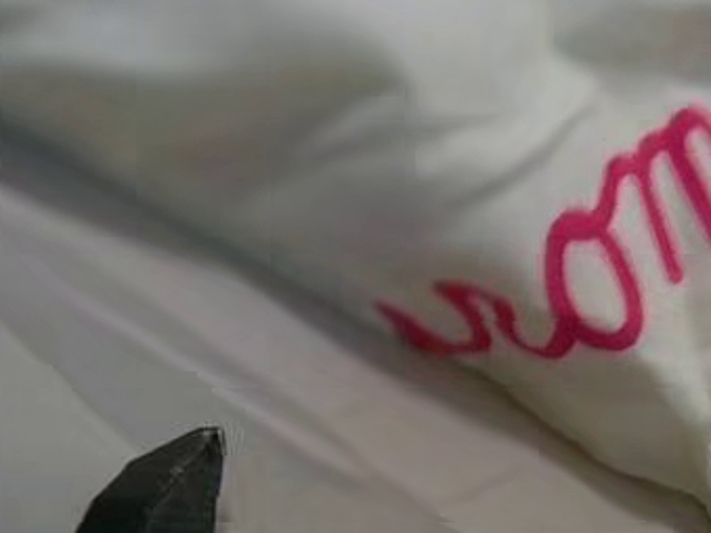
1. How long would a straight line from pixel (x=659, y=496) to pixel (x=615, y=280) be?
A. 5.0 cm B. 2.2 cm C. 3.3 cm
A
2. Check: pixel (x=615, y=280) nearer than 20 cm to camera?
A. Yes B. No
A
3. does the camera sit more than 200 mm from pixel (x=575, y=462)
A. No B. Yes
A
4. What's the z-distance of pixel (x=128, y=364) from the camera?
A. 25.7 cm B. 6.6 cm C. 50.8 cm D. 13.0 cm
D
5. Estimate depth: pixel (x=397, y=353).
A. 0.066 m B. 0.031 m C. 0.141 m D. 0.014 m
C
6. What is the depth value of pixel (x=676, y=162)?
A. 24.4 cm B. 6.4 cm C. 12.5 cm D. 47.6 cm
C
